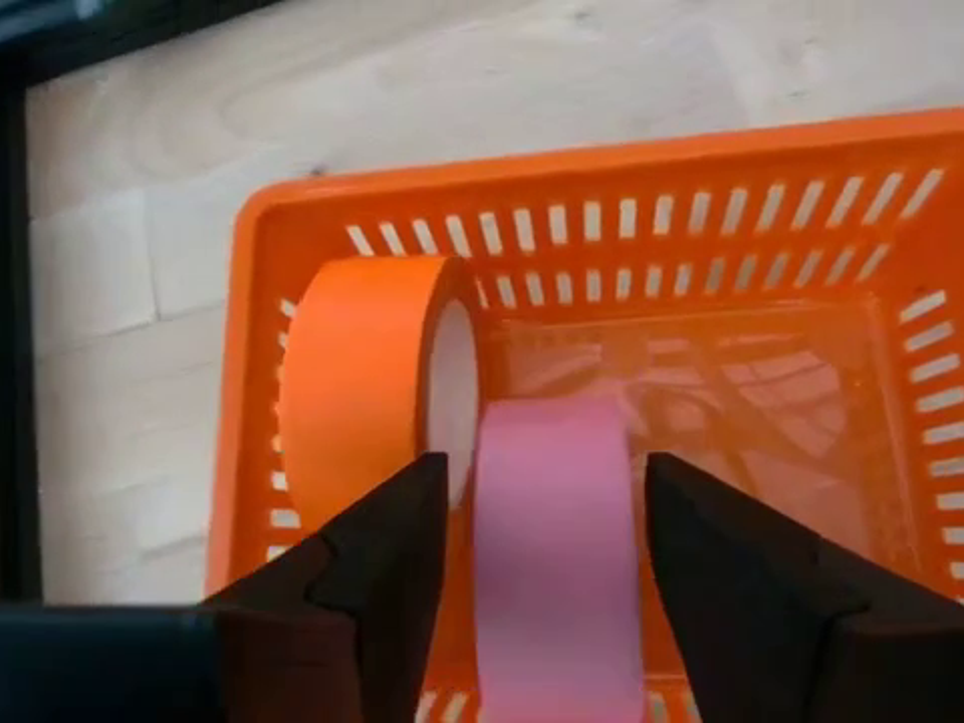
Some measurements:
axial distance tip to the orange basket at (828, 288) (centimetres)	5.7
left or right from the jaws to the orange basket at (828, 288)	right
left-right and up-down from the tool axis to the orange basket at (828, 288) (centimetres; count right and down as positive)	(7.3, -2.0)
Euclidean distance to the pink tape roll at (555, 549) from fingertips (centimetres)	1.5
